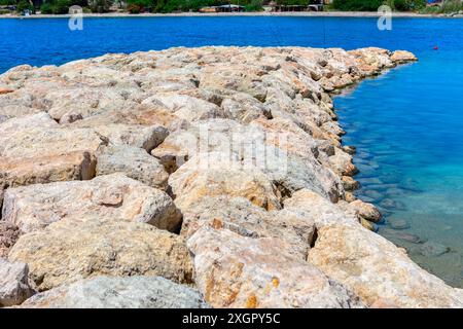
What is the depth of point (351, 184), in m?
9.719
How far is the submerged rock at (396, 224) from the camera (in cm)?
817.2
